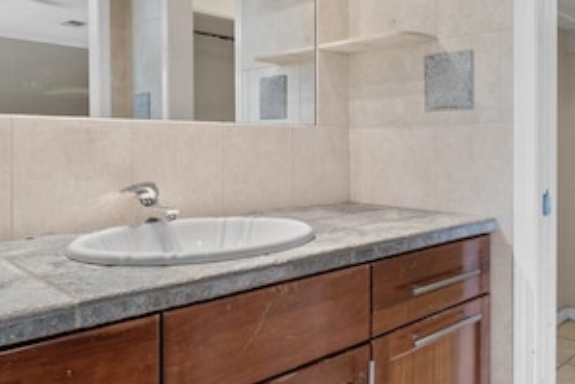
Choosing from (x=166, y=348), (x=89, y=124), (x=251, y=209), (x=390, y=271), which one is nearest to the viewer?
(x=166, y=348)

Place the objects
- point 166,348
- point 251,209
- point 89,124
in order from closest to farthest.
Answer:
point 166,348, point 89,124, point 251,209

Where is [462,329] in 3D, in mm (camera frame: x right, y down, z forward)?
(485, 372, 1410)

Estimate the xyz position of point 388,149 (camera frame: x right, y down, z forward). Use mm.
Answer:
(365, -153, 1797)

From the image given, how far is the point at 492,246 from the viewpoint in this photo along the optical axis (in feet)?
4.91

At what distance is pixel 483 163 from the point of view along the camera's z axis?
150cm

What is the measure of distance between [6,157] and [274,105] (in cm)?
81

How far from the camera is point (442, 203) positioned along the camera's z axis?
5.31 feet

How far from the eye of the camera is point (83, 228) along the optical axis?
1412 mm

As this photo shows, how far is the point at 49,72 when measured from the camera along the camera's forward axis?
1396mm

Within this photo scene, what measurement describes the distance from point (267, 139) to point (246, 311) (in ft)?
2.83

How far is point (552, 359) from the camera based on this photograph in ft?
4.84

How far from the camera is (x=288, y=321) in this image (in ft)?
3.36

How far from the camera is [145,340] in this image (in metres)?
0.86

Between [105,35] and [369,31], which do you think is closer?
[105,35]

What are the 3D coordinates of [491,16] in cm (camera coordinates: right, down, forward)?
(61, -52, 144)

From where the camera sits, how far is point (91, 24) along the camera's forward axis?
1.47m

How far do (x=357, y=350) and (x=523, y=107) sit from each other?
2.63 feet

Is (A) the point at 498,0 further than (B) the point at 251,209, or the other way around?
(B) the point at 251,209

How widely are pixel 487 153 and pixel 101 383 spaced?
115cm

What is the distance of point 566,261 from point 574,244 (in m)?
0.13

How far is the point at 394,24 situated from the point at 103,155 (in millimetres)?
1020

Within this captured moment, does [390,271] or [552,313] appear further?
[552,313]
